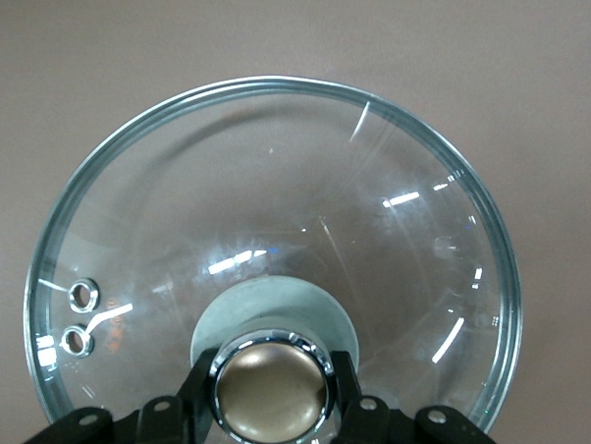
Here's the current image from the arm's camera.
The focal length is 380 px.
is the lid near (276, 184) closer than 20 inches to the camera yes
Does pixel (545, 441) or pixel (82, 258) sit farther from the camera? pixel (545, 441)
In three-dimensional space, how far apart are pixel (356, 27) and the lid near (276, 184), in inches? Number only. 4.0
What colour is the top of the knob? Golden beige
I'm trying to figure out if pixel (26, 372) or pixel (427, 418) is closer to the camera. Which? pixel (427, 418)
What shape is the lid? Round
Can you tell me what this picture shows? A clear glass lid with a shiny metal-rimmed knob lies on a plain brownish surface, with black gripper fingers on either side of the knob.
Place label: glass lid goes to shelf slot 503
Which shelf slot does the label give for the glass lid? The label says the glass lid goes to shelf slot 503.
